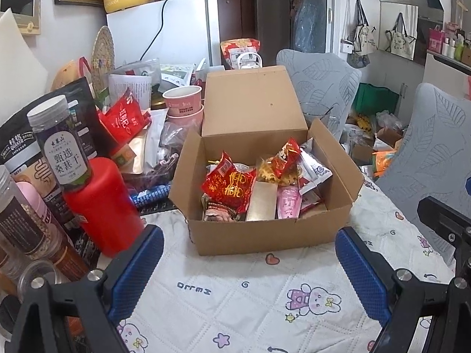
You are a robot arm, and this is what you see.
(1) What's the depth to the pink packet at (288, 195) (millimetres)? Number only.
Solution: 406
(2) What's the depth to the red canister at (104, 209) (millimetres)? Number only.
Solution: 269
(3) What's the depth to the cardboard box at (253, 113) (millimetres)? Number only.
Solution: 509
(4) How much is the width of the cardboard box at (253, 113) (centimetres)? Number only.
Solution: 27
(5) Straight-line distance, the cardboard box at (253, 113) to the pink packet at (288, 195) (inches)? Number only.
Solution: 8
